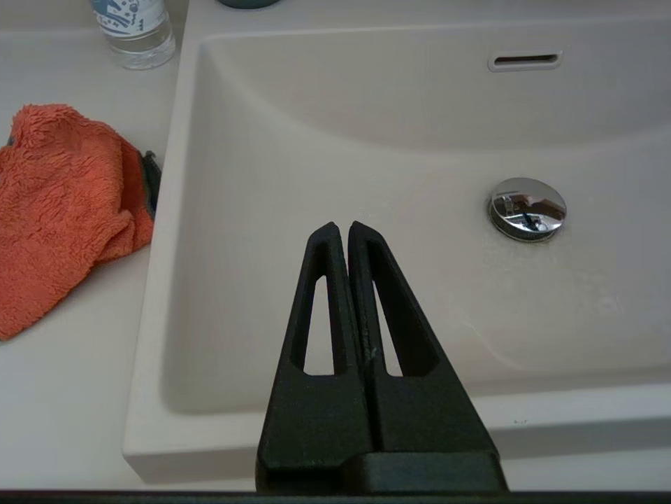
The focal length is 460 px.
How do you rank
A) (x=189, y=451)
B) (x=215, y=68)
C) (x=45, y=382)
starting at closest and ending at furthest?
(x=189, y=451) < (x=45, y=382) < (x=215, y=68)

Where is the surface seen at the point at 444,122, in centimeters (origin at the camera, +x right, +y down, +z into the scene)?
(10.8, -12.9, 46.6)

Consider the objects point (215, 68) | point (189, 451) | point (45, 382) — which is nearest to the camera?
point (189, 451)

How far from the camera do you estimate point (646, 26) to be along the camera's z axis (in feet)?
1.405

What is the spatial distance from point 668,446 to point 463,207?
0.248 m

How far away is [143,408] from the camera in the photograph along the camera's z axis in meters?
0.212

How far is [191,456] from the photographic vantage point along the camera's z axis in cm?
20.8

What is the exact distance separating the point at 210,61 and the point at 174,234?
0.199 m

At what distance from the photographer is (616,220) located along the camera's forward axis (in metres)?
0.428

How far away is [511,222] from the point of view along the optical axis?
422 millimetres

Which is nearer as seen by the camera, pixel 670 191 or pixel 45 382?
pixel 45 382

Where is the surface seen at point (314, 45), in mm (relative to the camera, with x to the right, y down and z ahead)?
(-19, -182, 404)

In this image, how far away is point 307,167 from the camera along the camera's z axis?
1.443 ft

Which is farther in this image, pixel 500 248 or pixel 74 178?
pixel 500 248

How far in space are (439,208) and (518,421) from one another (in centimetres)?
26.3

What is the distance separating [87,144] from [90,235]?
0.215 ft

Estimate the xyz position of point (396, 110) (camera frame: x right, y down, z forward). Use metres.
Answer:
(0.059, -0.138, 0.452)

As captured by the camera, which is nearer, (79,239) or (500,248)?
(79,239)

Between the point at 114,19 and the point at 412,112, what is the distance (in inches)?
11.40

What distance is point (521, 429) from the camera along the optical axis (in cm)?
20.7

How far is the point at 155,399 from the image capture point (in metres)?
0.214

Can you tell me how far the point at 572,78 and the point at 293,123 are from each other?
0.271 meters

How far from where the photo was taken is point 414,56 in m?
0.422
